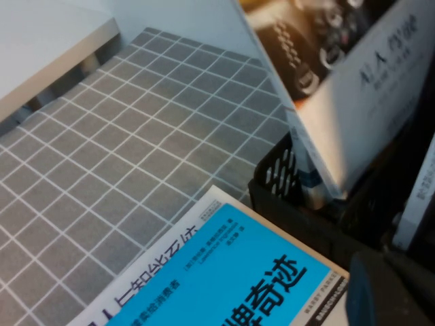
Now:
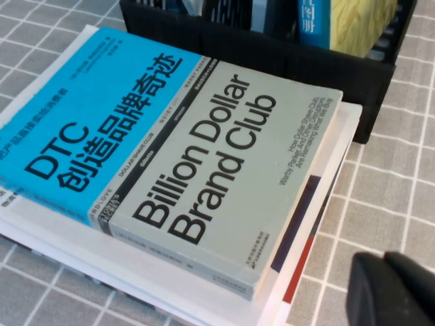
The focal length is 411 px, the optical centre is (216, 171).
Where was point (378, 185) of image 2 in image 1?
out of view
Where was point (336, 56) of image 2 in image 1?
out of view
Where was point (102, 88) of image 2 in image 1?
[214, 290]
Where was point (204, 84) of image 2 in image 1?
[328, 314]
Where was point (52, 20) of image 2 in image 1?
[183, 152]
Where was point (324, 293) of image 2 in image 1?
out of view
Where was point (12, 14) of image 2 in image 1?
[148, 138]
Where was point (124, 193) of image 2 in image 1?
out of view
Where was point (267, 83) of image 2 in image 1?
out of view
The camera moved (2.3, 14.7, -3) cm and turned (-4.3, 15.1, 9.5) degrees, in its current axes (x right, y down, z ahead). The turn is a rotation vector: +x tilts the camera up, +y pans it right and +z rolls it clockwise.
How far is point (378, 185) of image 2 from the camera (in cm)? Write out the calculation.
Match in image 1: out of view, so can't triangulate
Estimated depth ≈ 36.6 cm
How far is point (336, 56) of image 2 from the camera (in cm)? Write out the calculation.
Match in image 1: out of view, so can't triangulate
Estimated depth ≈ 33.1 cm
